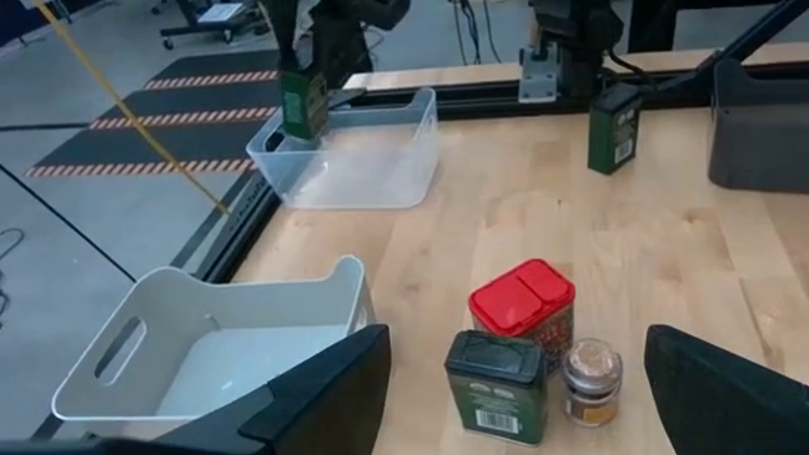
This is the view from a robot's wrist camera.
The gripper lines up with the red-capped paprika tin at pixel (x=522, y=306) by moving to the right.
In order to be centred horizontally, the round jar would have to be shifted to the left.
